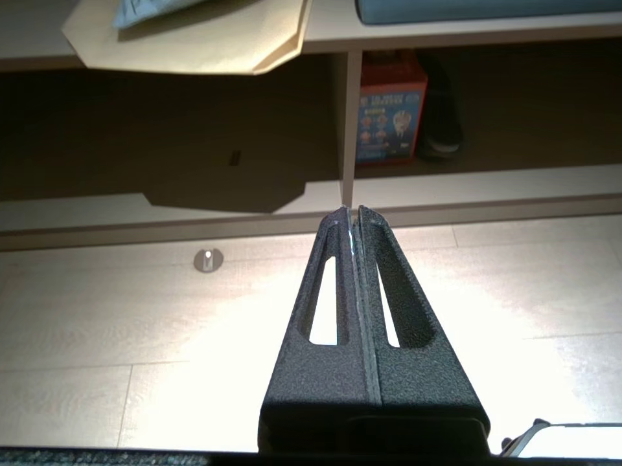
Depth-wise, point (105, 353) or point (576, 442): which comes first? Point (576, 442), I think.
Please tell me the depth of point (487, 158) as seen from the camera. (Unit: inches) About 34 in.
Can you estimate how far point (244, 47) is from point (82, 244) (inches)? Roughly 23 in in a straight line.
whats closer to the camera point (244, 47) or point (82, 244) The nearer one is point (244, 47).
